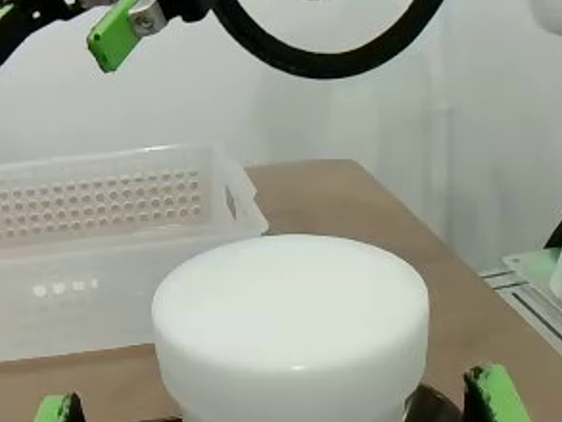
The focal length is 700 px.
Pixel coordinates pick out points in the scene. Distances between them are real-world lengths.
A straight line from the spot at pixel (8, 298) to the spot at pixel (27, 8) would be 17.5 centimetres long.
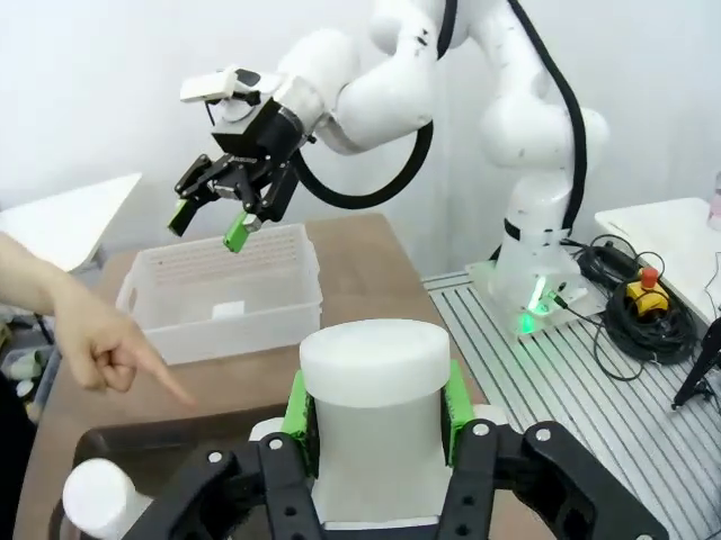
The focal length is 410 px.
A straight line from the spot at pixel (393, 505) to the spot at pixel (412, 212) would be 153.0 centimetres long.
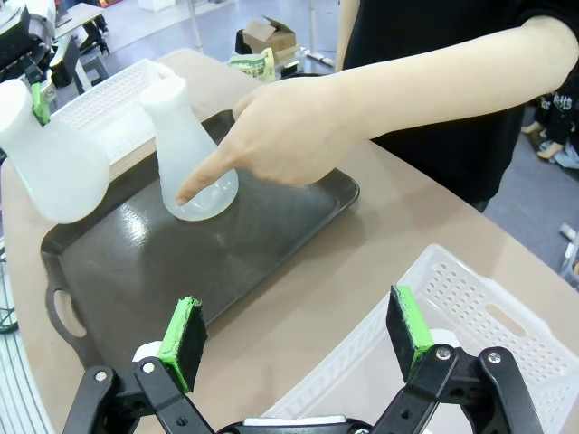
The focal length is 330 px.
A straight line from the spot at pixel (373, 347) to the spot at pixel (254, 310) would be 13.2 centimetres long.
